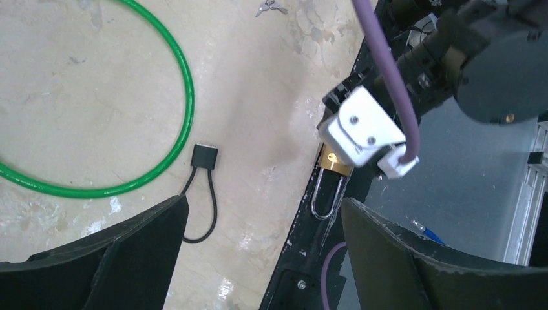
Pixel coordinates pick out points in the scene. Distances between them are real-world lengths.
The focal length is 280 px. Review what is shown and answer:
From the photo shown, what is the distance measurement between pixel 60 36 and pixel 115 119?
120mm

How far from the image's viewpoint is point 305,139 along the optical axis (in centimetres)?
46.2

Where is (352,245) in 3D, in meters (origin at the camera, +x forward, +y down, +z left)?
(0.124, 0.039, -0.033)

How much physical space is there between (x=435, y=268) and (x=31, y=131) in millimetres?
437

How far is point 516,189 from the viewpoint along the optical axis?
0.636 meters

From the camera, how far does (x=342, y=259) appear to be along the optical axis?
0.469 m

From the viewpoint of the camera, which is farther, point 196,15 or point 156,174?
point 196,15

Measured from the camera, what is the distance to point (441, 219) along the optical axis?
0.552 metres

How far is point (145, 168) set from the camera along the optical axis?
14.84 inches

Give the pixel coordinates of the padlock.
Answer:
(336, 165)

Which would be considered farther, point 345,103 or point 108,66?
point 108,66

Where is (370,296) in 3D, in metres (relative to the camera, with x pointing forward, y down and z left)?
(0.102, 0.051, -0.034)

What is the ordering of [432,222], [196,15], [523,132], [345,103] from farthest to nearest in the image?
1. [523,132]
2. [432,222]
3. [196,15]
4. [345,103]

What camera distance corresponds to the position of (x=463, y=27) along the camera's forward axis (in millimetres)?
191

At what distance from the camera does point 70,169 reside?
0.347 m

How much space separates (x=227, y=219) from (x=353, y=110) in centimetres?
28.0

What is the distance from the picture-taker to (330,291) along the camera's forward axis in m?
0.458

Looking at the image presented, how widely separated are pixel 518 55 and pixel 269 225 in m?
0.358
